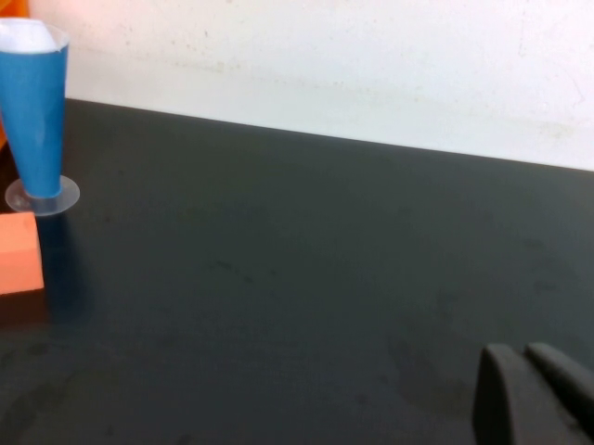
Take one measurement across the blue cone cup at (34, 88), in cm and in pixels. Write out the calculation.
Real span: about 14.1 cm
Edges: (30, 19), (44, 214)
Span in pixels = sqrt((44 - 30)^2 + (214 - 19)^2) = 196 px
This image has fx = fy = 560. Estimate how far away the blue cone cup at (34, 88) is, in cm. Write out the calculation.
Distance from the camera = focal length * real span / span in pixels = 560 * 14.1 / 196 = 40.3 cm
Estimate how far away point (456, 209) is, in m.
0.544
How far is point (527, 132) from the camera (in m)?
0.611
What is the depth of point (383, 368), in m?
0.382
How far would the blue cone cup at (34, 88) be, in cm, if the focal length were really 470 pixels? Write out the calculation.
Distance from the camera = focal length * real span / span in pixels = 470 * 14.1 / 196 = 33.8 cm
